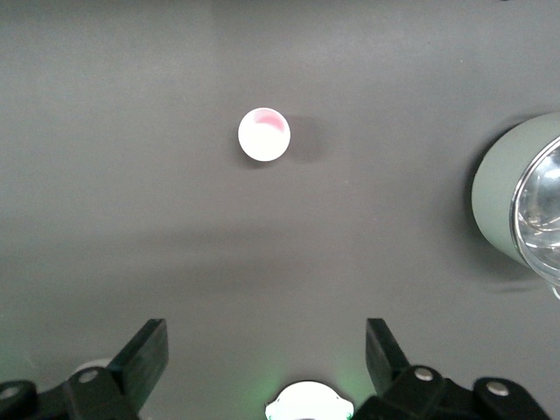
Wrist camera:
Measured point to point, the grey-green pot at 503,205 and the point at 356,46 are 0.326 metres apart.
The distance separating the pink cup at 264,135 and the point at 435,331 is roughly 0.501 metres.
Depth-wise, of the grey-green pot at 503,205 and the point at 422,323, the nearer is the grey-green pot at 503,205.
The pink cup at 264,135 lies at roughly 0.541 metres from the camera.
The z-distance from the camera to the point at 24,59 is 0.563 metres.
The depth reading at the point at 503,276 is 0.625 metres.
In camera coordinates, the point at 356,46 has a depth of 0.534 metres.
